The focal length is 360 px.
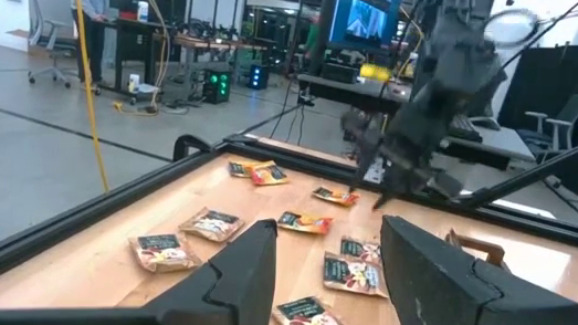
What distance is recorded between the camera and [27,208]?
1912 mm

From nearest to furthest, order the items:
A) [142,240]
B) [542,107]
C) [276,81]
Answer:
[142,240]
[542,107]
[276,81]

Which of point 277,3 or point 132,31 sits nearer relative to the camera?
point 132,31

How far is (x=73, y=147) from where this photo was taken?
2780 millimetres

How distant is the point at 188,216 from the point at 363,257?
0.24 metres

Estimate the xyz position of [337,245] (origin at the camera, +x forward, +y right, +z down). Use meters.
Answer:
(0.493, 0.067, 0.115)

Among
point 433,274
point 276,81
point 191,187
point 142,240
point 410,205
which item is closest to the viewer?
point 433,274

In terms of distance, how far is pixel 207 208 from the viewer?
52.3 centimetres

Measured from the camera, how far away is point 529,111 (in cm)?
425.2

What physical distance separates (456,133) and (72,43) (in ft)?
18.35

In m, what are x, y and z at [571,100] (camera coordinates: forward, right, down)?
(3.692, 2.969, -0.656)

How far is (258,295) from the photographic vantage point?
7.7 centimetres

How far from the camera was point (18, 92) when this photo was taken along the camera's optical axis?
3.90m

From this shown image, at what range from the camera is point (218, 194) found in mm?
576

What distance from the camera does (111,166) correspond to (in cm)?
260.9

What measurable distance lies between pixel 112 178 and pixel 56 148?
0.66m

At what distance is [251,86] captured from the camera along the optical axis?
5.64 meters

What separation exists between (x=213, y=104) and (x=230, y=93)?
0.69 meters

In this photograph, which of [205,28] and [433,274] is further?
[205,28]

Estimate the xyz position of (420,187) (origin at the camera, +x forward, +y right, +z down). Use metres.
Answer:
(0.463, 0.171, 0.032)

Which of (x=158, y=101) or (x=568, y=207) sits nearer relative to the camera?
(x=568, y=207)

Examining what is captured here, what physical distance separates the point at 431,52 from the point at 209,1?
4.92 m

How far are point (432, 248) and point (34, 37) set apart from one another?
21.235 ft
